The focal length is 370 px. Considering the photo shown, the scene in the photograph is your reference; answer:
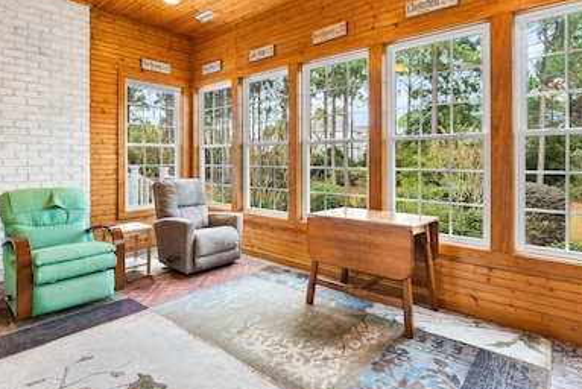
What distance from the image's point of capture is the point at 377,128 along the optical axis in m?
3.48

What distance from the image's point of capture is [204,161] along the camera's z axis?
5.49 metres

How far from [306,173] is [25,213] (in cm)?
273

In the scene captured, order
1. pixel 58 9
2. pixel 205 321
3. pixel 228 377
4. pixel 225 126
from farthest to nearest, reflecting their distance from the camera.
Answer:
pixel 225 126
pixel 58 9
pixel 205 321
pixel 228 377

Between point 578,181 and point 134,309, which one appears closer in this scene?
point 578,181

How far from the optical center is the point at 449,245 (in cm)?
310

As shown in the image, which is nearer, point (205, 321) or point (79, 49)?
point (205, 321)

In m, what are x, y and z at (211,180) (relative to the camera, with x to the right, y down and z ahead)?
(-1.17, -0.25, 5.42)

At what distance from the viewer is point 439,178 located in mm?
3228

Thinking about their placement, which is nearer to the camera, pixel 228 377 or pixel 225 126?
pixel 228 377

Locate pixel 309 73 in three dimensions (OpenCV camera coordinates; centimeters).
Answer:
(21, -142, 410)

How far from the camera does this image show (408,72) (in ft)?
11.0

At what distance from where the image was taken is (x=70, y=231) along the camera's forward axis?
3.37m

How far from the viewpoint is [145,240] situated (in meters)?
4.64

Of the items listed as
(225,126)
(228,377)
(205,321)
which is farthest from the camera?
(225,126)

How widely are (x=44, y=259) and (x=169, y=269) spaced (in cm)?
145

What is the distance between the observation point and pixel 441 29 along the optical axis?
299 centimetres

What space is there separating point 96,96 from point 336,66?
2.98 m

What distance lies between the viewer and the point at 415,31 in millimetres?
3130

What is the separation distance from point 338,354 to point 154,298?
1745 millimetres

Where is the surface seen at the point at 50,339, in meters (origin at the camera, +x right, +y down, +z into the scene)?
(-1.64, 0.96, 2.61)

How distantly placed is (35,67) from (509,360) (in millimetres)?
5001

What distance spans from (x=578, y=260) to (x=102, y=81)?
16.7 ft
